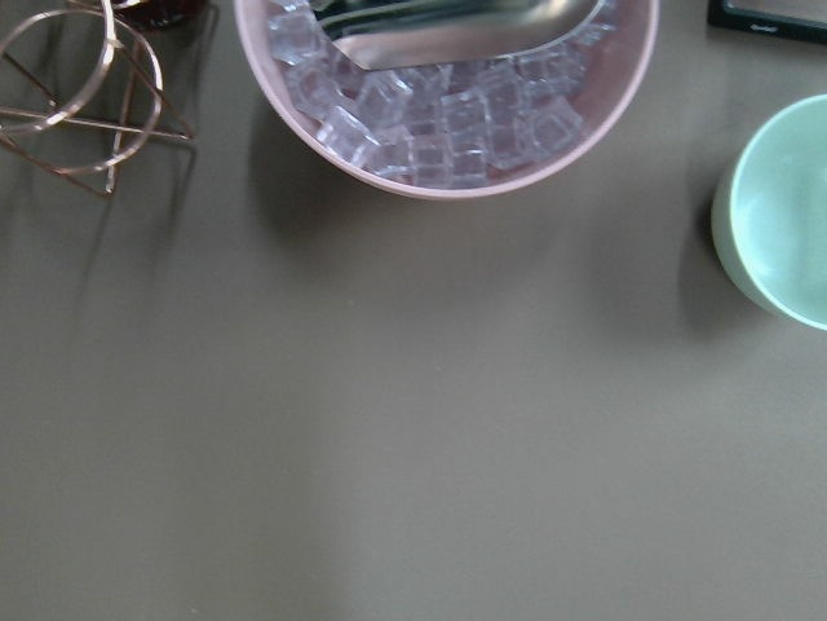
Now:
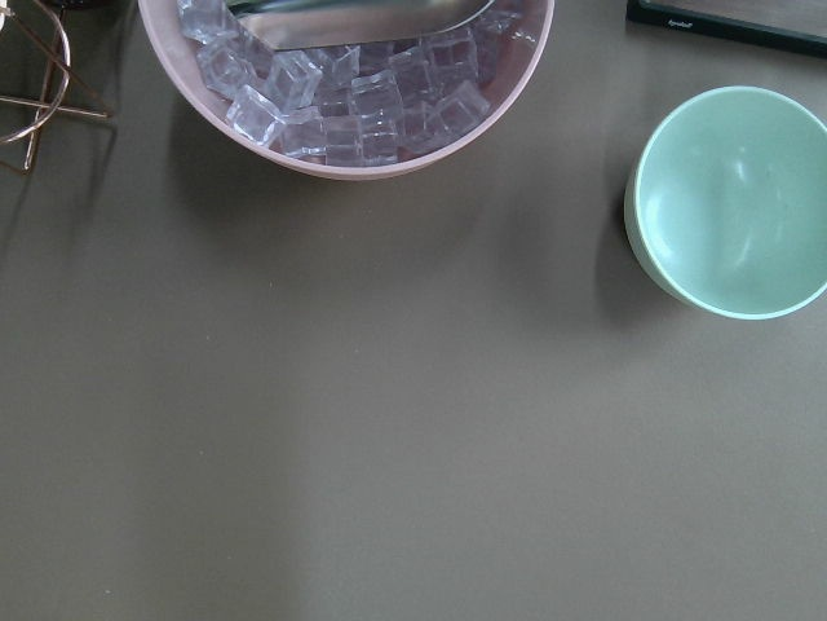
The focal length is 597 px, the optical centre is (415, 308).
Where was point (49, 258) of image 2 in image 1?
[134, 280]
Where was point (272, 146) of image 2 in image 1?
[363, 166]
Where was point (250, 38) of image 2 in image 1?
[337, 58]
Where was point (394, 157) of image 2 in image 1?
[483, 174]
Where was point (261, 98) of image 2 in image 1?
[352, 119]
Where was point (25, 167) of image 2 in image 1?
[107, 190]
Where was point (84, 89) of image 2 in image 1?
[169, 112]
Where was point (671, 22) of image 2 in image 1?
[754, 26]
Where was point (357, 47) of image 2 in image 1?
[449, 66]
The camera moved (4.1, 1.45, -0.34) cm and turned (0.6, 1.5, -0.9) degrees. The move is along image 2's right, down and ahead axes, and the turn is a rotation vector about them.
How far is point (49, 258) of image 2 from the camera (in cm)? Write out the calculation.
In image 1: (134, 280)
Lens distortion: small
Without the rotation = (134, 280) rotated by (-0.6, -1.5, 0.9) degrees = (115, 281)
Shift in x = 115 - 49 = 66 px
Pixels from centre = 115 - 415 = -300 px
Depth = (focal length * move right - pixels from centre * move ahead) / shift = (597 * 4.1 - (-300) * (-0.34)) / 66 = (2447.7 - 102) / 66 = 2345.7 / 66 = 35.5 cm
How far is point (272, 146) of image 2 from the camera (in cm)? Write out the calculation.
In image 1: (363, 166)
Lens distortion: small
Without the rotation = (363, 166) rotated by (-0.6, -1.5, 0.9) degrees = (350, 171)
Shift in x = 350 - 272 = 78 px
Pixels from centre = 350 - 415 = -65 px
Depth = (focal length * move right - pixels from centre * move ahead) / shift = (597 * 4.1 - (-65) * (-0.34)) / 78 = (2447.7 - 22.1) / 78 = 2425.6 / 78 = 31.1 cm
